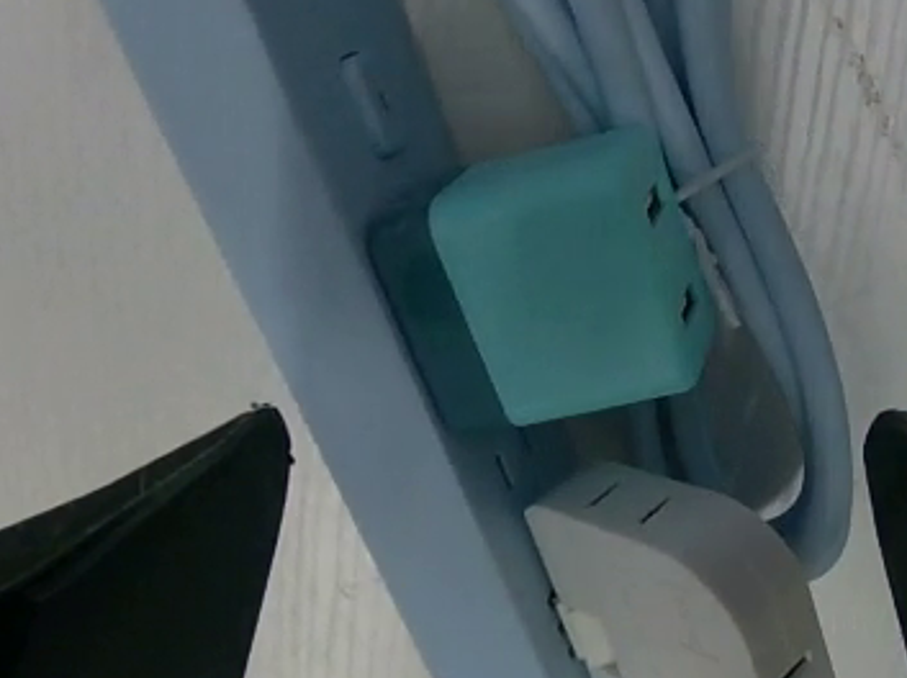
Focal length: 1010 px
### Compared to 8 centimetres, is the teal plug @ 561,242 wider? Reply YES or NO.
NO

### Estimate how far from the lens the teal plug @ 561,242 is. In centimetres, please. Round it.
about 15 centimetres

